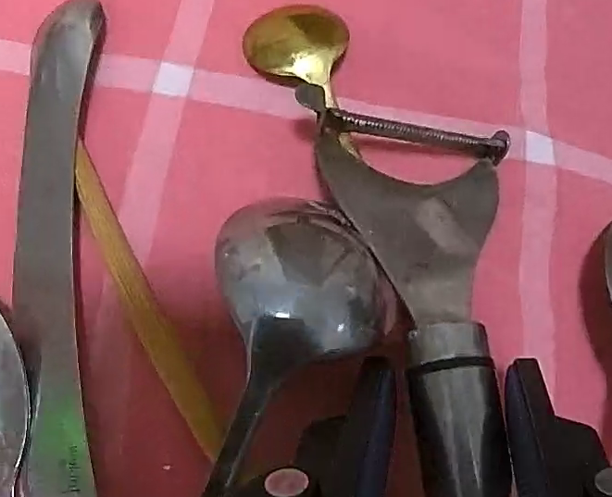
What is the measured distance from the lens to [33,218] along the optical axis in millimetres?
124

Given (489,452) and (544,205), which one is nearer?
(489,452)

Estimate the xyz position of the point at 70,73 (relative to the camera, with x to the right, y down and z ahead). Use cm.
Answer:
(-6.3, -4.3, 13.5)

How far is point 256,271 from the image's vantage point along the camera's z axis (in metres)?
0.119

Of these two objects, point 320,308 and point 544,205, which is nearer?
point 320,308

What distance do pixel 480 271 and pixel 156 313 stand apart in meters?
0.078

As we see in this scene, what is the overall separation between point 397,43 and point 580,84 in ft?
0.198

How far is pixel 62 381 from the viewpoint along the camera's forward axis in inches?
4.51

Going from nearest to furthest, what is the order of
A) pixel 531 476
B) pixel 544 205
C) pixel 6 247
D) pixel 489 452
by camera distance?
pixel 531 476 < pixel 489 452 < pixel 6 247 < pixel 544 205

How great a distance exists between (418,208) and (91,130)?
0.084m

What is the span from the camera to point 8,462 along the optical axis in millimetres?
106

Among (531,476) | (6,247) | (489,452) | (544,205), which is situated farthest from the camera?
(544,205)

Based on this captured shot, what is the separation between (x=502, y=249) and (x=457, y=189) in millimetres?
20

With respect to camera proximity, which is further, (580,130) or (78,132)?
(580,130)

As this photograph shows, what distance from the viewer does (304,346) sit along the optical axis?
11.4 cm

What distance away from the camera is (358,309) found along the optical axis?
11.9 centimetres

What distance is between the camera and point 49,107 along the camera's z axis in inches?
5.20

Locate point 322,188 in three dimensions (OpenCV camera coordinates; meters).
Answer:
(0.004, -0.015, 0.139)

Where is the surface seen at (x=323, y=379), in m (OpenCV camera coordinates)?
(0.003, 0.030, 0.127)

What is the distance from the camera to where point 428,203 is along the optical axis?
135 millimetres

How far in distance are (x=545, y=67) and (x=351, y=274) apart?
0.311 ft

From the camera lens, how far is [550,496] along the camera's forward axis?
70mm
